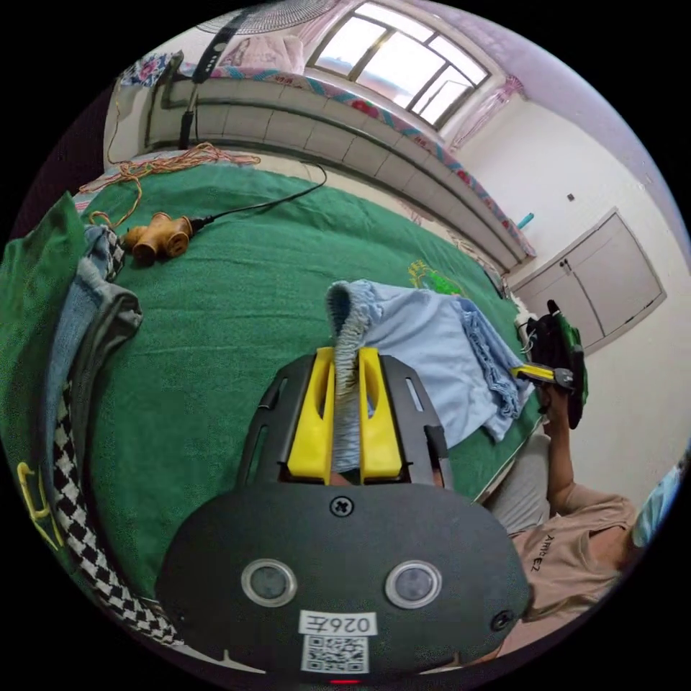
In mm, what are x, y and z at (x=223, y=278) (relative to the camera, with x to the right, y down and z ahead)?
(-175, -102, 242)

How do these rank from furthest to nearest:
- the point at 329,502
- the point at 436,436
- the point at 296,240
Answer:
the point at 296,240
the point at 436,436
the point at 329,502

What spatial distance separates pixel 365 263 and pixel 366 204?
0.275 meters

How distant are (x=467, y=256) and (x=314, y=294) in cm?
85.0

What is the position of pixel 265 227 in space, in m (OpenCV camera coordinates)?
(-0.157, -0.233, 0.322)

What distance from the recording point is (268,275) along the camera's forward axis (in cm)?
27.8

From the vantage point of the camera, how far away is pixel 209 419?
0.172 metres

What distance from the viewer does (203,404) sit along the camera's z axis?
0.176 m

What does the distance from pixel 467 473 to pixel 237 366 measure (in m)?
0.411

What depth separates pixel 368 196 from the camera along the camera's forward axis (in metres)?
0.602

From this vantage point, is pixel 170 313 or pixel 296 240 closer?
pixel 170 313

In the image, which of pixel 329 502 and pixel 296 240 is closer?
pixel 329 502

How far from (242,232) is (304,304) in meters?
0.186

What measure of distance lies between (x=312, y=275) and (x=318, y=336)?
0.375ft

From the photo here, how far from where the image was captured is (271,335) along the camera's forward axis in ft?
0.795

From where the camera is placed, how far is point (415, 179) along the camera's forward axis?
103.9cm

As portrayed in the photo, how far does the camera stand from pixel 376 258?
430 millimetres

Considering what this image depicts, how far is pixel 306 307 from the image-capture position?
28.5cm

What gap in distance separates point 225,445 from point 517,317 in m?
1.192

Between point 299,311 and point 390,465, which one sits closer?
point 390,465

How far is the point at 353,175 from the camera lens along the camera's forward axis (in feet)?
3.215

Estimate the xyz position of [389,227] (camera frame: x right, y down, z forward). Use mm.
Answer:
(118, -358, 514)

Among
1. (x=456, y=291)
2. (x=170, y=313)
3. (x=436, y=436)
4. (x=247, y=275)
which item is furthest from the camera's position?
(x=456, y=291)
